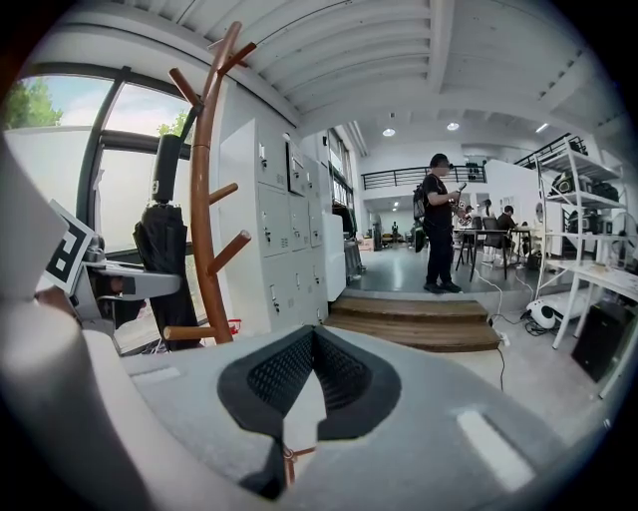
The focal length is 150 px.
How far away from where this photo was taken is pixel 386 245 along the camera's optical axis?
546.8cm

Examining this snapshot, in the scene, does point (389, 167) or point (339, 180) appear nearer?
point (339, 180)

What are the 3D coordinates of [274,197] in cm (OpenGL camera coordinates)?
(-27.1, 36.2, -92.5)

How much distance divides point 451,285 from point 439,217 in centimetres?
92.6

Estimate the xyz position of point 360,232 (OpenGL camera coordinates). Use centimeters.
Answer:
(158.1, 76.0, -529.8)

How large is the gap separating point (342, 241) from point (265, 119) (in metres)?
1.755

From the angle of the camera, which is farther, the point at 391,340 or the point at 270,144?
the point at 391,340

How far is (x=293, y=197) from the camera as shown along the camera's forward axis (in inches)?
43.40

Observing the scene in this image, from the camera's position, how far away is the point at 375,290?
1.868 metres

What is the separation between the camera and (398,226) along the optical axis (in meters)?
5.451

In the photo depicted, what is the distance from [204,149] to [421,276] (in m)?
2.752

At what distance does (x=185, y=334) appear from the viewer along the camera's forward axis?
0.150 m

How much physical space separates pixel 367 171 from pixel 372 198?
1.164 meters

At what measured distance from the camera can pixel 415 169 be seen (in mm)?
4750

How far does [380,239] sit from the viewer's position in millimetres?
5220

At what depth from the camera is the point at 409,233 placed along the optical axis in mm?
5305

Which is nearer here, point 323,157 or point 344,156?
point 323,157
